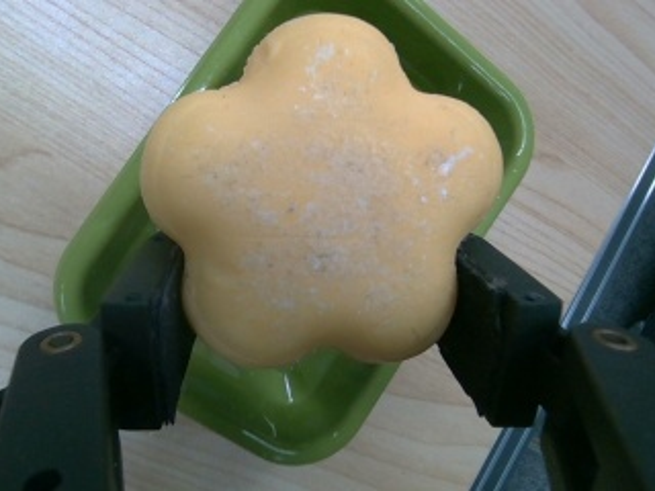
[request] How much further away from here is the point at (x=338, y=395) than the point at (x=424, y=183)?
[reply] ~0.059 m
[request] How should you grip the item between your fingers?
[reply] Gently but firmly, so it doesn't slip.
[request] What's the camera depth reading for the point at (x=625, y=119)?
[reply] ~0.195 m
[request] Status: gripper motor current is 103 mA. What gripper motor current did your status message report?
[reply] 103 mA
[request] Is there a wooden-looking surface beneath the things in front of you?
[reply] Yes, the surface has a light wood grain.
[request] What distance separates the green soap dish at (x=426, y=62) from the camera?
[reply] ~0.137 m
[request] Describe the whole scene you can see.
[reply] Two black gripper fingers are on either side of a pale orange, flower-shaped object with whitish marks on top. Below it is a shiny green rectangular dish on a light wood-grain surface. Part of a dark bluish-grey object with a raised edge shows at the right.
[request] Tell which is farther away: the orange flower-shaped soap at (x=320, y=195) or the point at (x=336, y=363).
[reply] The point at (x=336, y=363)
